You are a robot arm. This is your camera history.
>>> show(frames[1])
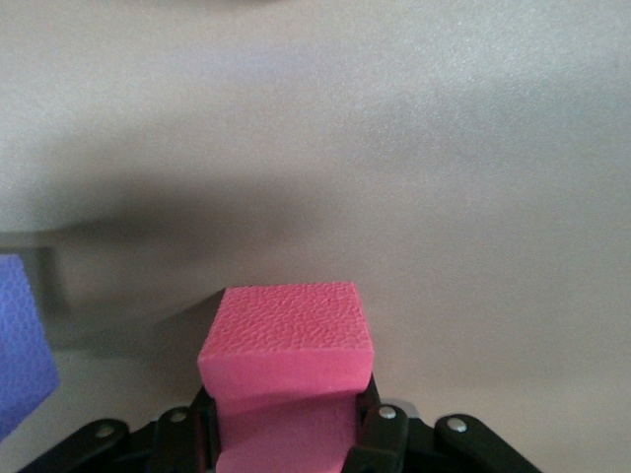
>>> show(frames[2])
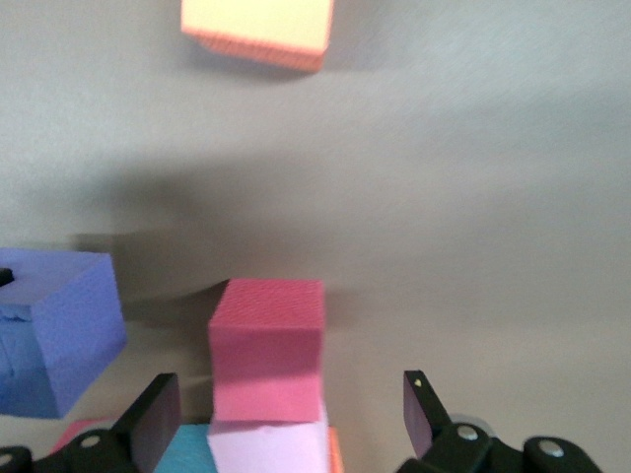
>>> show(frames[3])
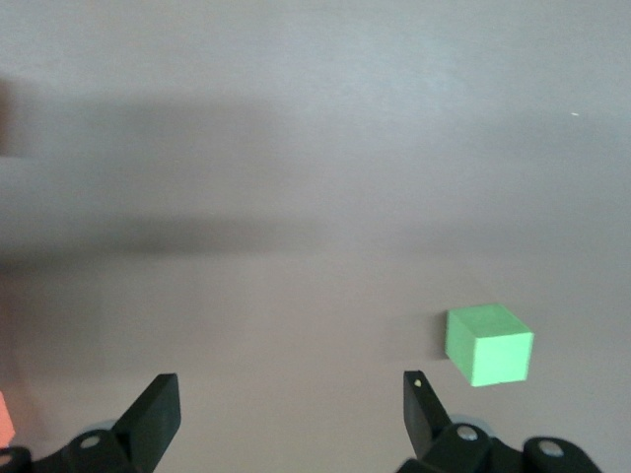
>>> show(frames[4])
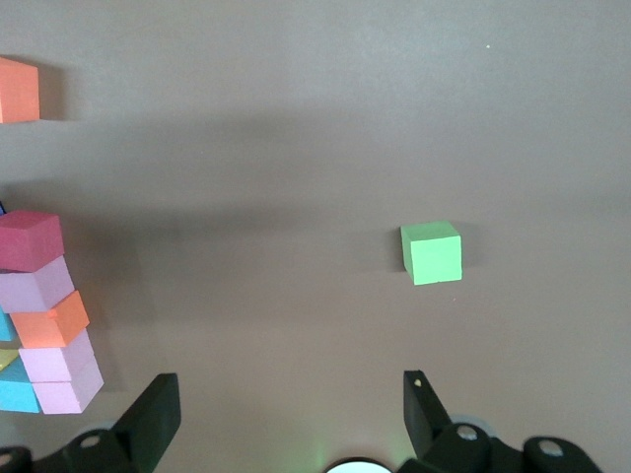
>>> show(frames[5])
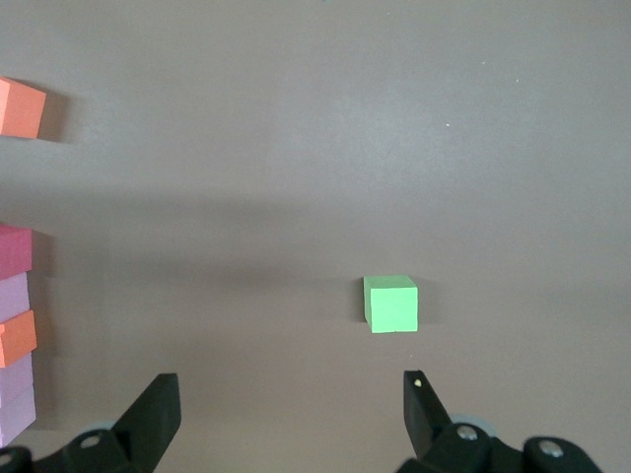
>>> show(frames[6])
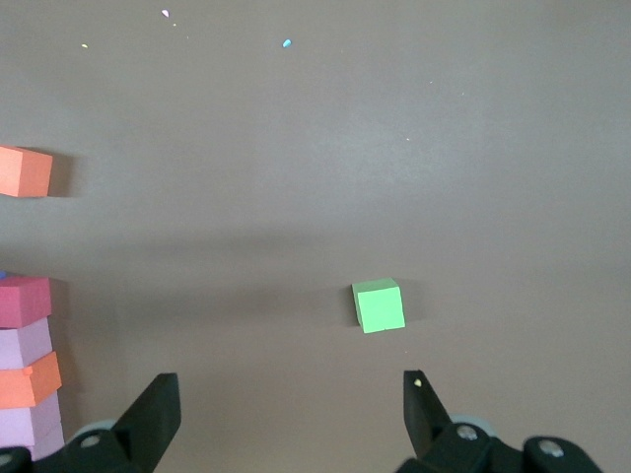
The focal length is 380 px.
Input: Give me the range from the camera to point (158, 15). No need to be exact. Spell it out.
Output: fifty-four centimetres
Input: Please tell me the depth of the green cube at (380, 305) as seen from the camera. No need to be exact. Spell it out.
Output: fifty-three centimetres
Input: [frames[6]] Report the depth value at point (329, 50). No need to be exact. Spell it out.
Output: fifty-five centimetres
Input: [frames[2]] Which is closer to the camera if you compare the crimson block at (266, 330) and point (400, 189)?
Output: the crimson block at (266, 330)
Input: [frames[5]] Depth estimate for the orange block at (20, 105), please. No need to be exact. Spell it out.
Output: forty-six centimetres
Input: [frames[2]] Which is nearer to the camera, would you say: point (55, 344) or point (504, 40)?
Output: point (55, 344)
